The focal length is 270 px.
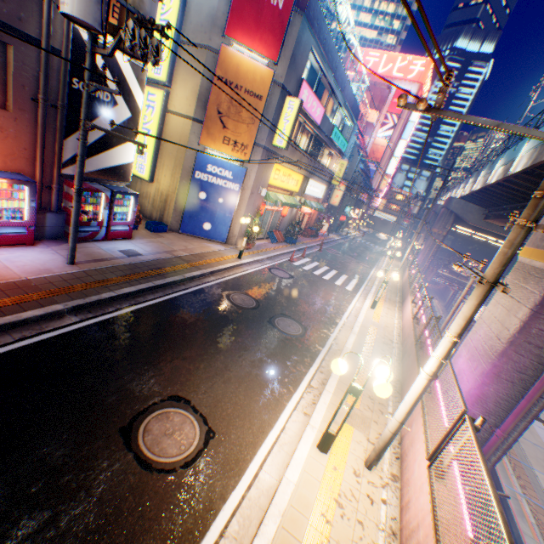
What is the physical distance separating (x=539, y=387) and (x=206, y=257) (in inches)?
482

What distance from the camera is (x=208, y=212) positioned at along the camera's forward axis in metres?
15.0

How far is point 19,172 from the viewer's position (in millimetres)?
8422

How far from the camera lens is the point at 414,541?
12.8 feet

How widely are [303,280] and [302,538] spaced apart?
12131 millimetres

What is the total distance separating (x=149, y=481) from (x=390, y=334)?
10.5 m

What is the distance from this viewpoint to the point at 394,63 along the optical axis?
52.0 m

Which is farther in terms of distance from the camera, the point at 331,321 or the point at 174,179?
the point at 174,179

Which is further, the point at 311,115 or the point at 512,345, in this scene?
the point at 311,115

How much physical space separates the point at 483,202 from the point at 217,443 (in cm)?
3615

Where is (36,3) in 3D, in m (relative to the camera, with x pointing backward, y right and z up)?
(-7.23, -6.27, 7.13)

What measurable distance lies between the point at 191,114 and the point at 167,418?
13274 mm

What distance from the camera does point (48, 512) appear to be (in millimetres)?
3463

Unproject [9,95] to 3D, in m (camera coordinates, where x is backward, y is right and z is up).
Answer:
(-7.68, -7.40, 4.98)

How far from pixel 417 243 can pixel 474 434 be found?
50683mm

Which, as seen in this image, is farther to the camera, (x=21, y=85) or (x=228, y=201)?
(x=228, y=201)

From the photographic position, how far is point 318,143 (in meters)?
22.6

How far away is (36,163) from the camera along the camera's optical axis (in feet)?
28.5

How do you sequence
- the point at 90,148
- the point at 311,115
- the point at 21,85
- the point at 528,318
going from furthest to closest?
1. the point at 311,115
2. the point at 90,148
3. the point at 21,85
4. the point at 528,318

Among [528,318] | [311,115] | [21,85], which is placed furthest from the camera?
[311,115]

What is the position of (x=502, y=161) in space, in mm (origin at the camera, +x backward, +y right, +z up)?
(-20062, 17022, 8182)

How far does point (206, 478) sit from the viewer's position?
14.5 ft

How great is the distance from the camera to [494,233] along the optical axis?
3294 centimetres
